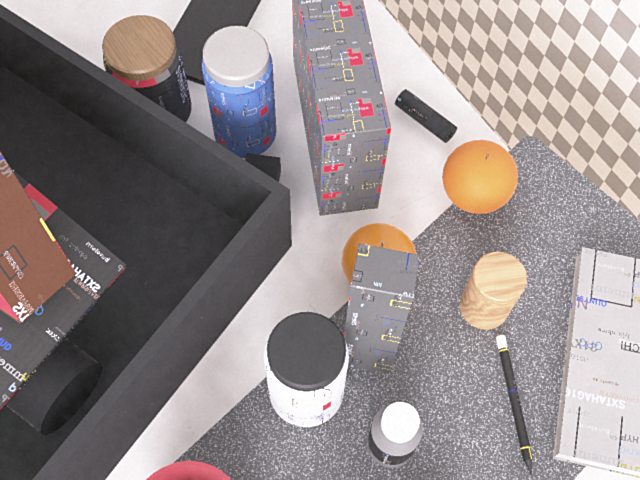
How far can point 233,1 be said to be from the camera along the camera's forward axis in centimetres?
98.5

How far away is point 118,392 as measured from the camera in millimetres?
682

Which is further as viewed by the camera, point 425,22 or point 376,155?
point 425,22

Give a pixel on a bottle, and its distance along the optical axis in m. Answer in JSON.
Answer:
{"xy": [394, 434], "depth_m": 0.697}

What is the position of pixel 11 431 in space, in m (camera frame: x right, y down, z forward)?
(-0.279, 0.173, 0.784)

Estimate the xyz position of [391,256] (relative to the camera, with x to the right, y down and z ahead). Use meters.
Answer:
(0.053, 0.012, 0.644)

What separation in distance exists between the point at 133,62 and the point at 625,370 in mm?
538

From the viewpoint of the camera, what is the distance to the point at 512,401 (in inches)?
31.35

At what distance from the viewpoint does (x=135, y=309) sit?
0.835m

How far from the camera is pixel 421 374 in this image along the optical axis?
81.3 cm

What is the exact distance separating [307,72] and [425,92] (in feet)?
0.630

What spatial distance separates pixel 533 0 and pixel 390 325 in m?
0.674

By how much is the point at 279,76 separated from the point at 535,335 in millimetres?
389

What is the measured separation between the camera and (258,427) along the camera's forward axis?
2.593 feet

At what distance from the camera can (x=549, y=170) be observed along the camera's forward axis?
2.976 feet

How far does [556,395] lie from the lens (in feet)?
2.648

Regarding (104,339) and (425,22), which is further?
(425,22)

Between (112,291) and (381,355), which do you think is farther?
(112,291)
